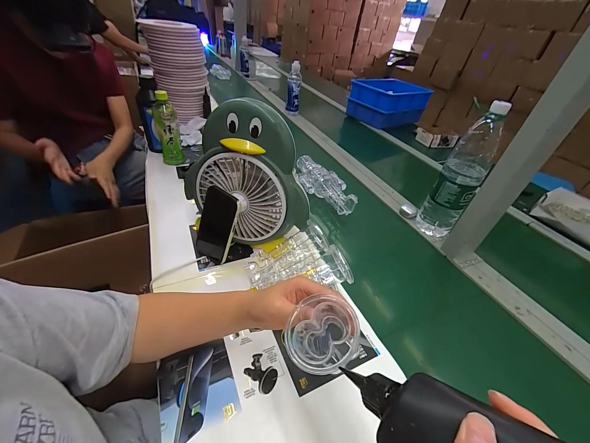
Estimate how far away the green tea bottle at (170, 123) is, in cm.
75.5
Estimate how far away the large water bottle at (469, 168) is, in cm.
60.4
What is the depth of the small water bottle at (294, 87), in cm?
123.9
